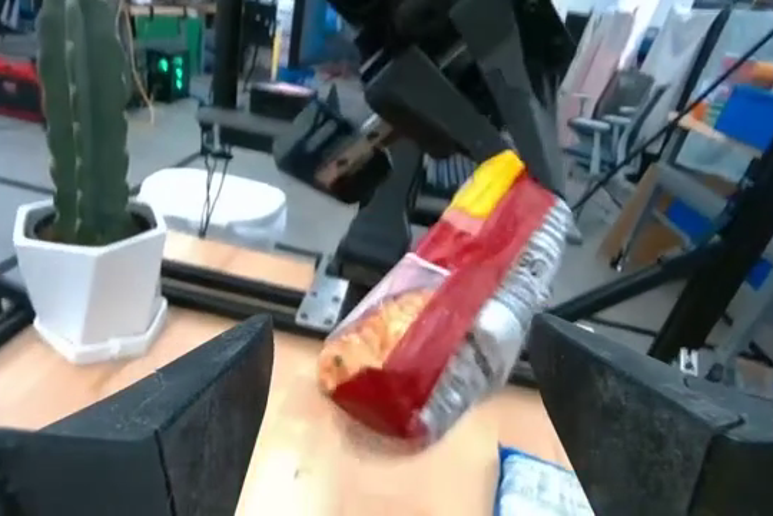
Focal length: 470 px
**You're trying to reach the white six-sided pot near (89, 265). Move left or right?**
left

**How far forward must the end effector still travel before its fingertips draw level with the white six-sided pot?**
about 29.4 cm

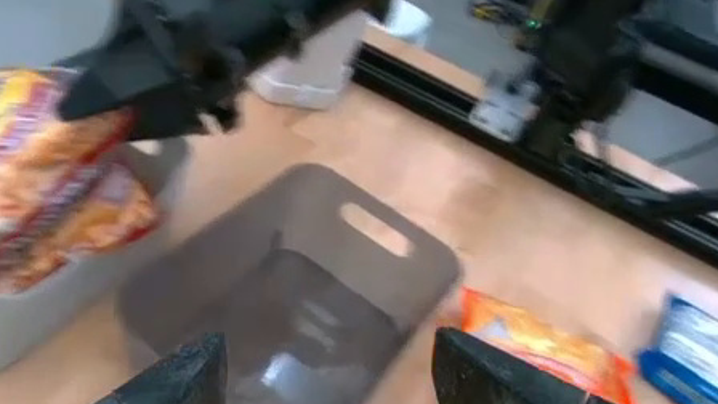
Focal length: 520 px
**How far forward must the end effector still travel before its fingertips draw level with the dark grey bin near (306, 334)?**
about 24.0 cm

